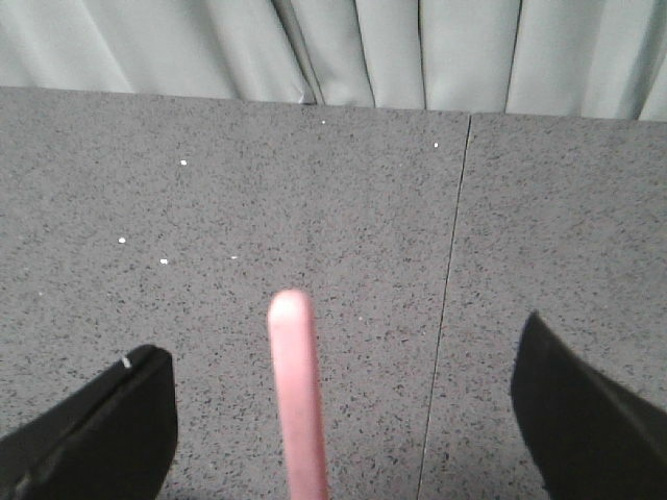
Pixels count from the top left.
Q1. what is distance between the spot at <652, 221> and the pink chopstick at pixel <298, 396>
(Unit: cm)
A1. 36.5 cm

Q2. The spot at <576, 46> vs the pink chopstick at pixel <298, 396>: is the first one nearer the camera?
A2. nope

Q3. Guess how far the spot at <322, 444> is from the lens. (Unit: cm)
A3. 9.0 cm

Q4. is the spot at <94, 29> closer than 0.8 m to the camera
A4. yep

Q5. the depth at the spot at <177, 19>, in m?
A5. 0.478 m

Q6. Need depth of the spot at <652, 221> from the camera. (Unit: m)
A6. 0.363 m

